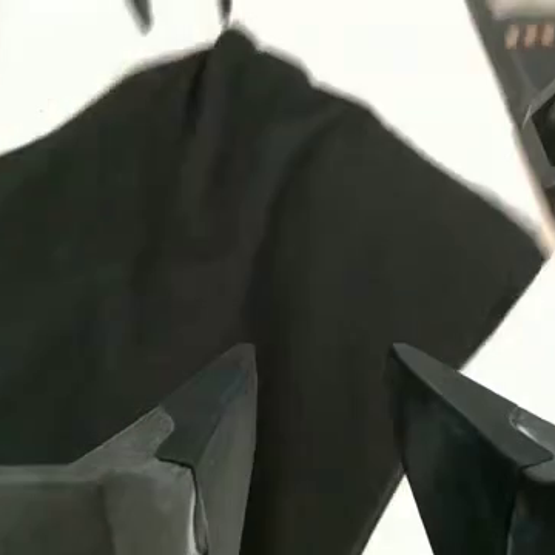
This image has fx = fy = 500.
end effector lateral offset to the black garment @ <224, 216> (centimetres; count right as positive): -3.4
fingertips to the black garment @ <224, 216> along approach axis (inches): 5.4
